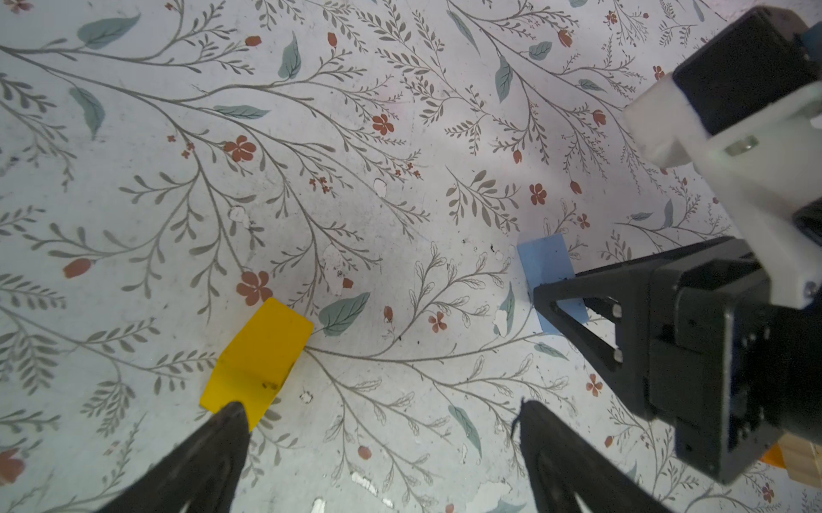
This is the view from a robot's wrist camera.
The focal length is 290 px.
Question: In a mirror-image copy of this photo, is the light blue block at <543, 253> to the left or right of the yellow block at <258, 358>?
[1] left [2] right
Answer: 1

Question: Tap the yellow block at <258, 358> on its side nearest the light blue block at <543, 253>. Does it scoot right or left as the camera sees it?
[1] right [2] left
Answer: 2

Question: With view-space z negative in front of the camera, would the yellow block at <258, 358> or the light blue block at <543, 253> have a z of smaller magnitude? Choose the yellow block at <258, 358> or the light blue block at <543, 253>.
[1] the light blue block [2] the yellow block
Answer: 2

